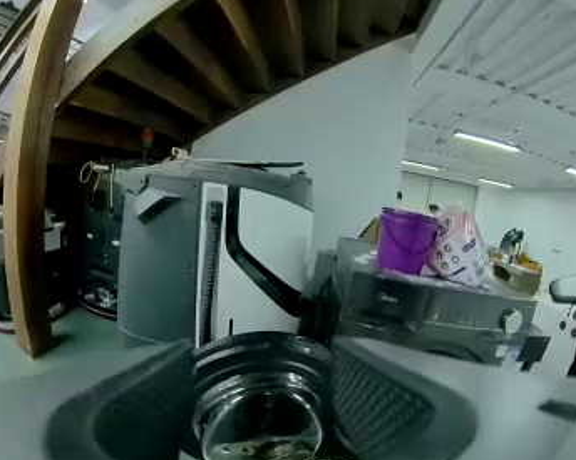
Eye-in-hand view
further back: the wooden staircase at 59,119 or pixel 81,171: Pixel 81,171.
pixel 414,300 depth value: 60.0 cm.
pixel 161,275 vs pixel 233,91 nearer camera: Pixel 161,275.
